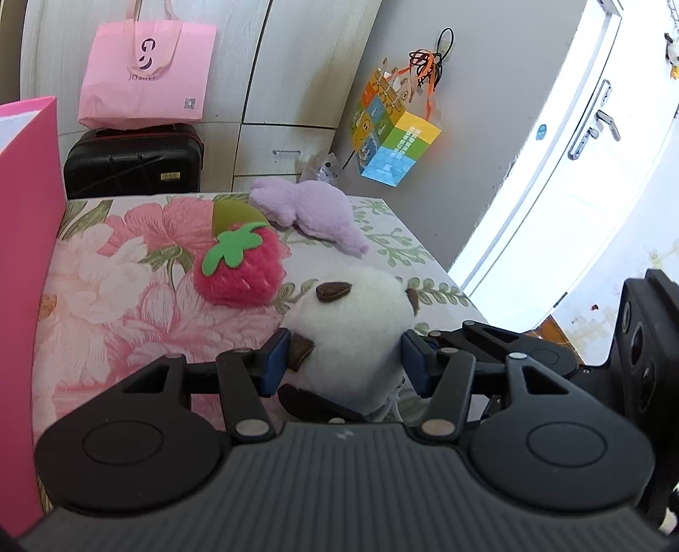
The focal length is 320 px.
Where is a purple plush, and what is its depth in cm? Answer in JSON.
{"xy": [315, 209], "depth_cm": 28.4}
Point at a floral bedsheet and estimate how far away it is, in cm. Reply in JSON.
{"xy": [128, 298], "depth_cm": 18.0}
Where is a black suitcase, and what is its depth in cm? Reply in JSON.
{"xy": [136, 164], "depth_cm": 56.7}
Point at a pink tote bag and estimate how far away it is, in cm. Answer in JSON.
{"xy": [147, 77], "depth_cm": 52.1}
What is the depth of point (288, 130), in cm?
97.1
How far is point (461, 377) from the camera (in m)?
0.083
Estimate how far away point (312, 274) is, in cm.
26.1
